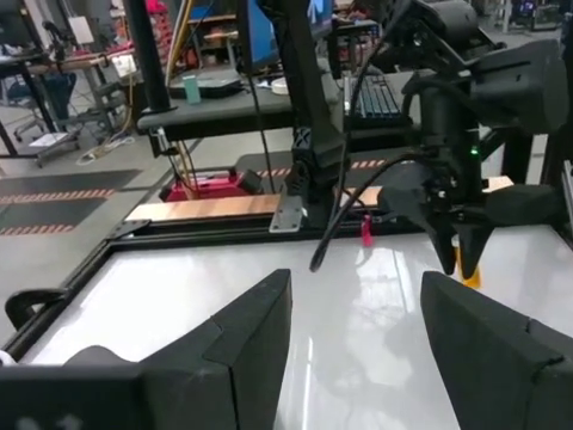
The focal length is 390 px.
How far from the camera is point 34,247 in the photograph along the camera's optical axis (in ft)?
8.274

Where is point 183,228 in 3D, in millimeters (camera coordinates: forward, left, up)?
(716, 183, -25)

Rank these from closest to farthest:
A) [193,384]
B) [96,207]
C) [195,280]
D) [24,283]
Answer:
[193,384]
[195,280]
[24,283]
[96,207]

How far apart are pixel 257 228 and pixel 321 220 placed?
114mm

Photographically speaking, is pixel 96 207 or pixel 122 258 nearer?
pixel 122 258

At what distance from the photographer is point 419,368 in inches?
15.38

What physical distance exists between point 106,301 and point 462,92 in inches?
21.09

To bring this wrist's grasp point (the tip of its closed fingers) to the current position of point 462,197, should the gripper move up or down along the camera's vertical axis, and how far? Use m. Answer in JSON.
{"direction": "up", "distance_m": 0.037}

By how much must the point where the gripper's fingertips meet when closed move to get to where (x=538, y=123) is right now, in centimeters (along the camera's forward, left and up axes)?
(19.6, -19.1, 9.7)

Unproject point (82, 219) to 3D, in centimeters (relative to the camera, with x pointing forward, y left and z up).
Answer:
(277.0, 138.1, -2.9)

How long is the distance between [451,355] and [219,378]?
0.180 feet

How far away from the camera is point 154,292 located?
57.9 cm

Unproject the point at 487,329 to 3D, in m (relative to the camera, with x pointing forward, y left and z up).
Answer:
(0.067, -0.037, -0.021)

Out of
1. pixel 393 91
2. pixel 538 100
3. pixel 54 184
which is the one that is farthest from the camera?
pixel 54 184

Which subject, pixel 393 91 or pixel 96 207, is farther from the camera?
pixel 96 207

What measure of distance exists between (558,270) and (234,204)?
55.0 cm

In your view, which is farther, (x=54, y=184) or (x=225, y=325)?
(x=54, y=184)

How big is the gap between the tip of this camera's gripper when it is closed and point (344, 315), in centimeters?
38.3

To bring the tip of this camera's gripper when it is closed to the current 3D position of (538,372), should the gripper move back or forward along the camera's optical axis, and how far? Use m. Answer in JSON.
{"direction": "back", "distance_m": 0.054}

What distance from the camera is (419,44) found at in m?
0.351

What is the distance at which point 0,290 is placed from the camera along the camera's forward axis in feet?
7.150

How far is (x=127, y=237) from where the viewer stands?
2.338 feet

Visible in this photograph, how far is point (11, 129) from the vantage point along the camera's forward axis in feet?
13.961

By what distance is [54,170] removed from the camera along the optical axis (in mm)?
3732

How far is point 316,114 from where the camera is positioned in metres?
0.552

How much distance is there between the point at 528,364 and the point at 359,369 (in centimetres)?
37.7

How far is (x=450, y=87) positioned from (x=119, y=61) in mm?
4363
